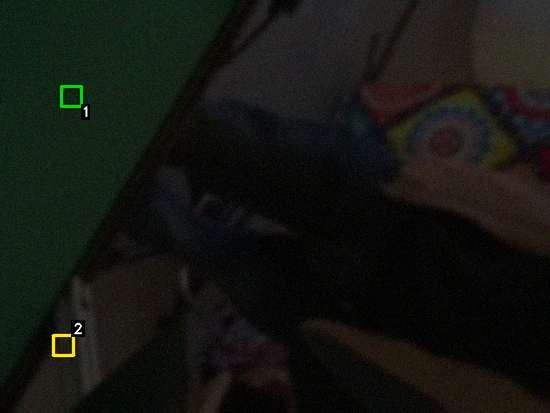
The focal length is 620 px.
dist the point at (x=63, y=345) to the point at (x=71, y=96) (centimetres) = 16.3
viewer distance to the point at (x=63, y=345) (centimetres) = 39.0
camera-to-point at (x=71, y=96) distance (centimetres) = 37.9
